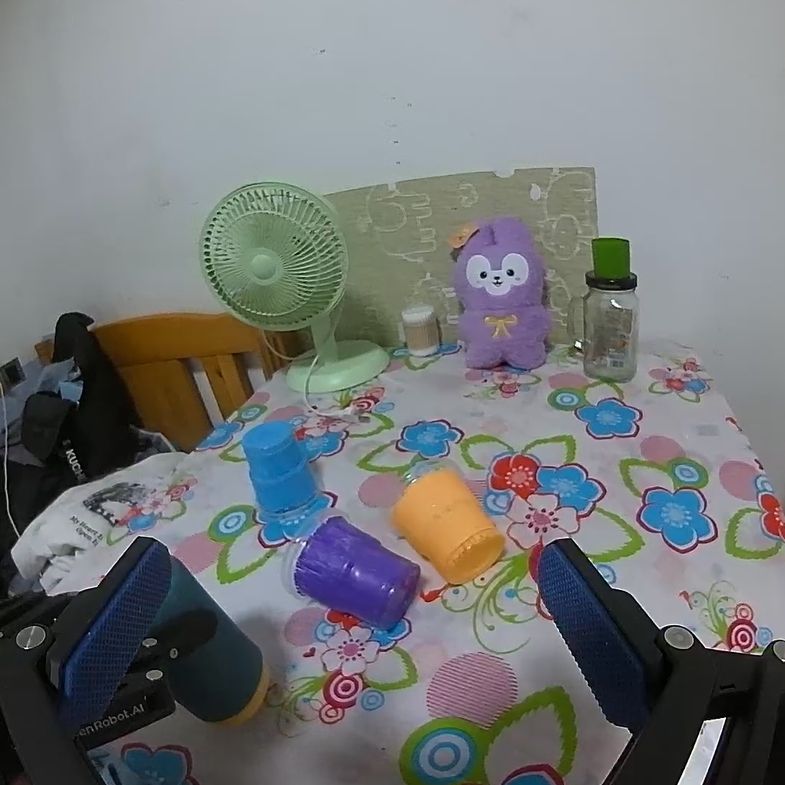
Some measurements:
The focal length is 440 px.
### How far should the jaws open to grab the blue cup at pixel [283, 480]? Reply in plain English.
The real-world width of the blue cup at pixel [283, 480] is close to 5.9 cm.

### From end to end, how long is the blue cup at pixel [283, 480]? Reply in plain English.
Tip to tip, the blue cup at pixel [283, 480] measures about 9.0 cm.

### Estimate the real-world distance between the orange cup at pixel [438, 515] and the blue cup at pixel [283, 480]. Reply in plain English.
The 3D distance between the orange cup at pixel [438, 515] and the blue cup at pixel [283, 480] comes to 16.8 cm.

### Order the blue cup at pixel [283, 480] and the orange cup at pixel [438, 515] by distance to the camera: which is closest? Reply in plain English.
Between the blue cup at pixel [283, 480] and the orange cup at pixel [438, 515], the one that comes first in depth is the orange cup.

